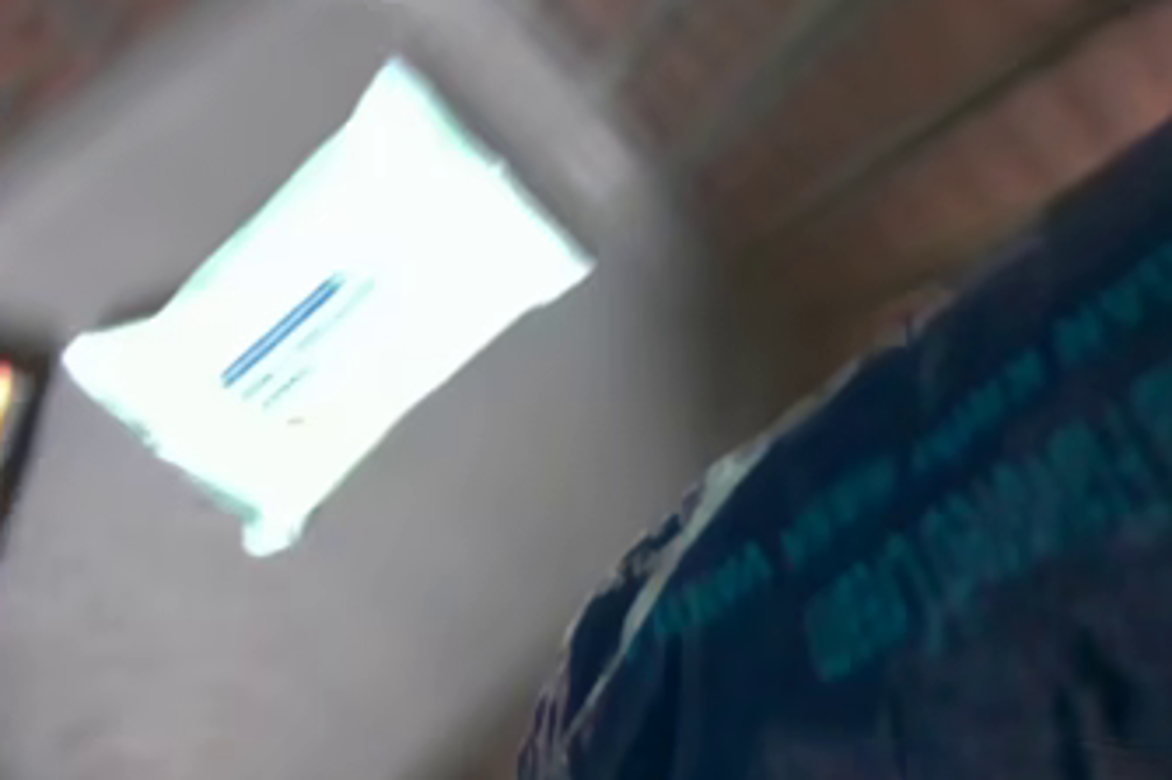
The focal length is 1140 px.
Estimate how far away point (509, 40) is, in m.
0.376
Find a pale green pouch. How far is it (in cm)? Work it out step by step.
Pixel: (397, 250)
Edge pixels: (164, 458), (496, 157)
Span in the image = √((496 − 164)² + (458 − 157)²) = 448 px
True span ≈ 14.1 cm
Distance = focal length × true span / span in the image = 1140 × 14.1 / 448 = 35.9 cm
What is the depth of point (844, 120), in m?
0.294
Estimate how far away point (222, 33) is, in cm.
35.5
